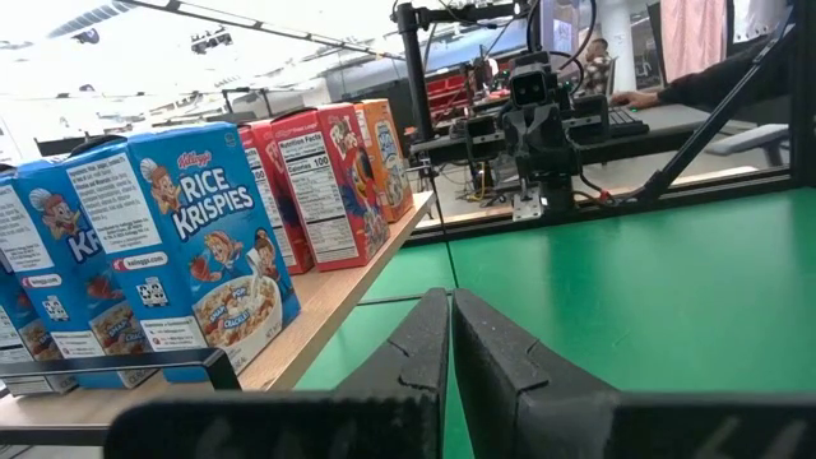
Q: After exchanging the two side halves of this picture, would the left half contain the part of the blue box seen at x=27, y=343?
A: no
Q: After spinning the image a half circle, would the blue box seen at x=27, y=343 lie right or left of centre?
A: right
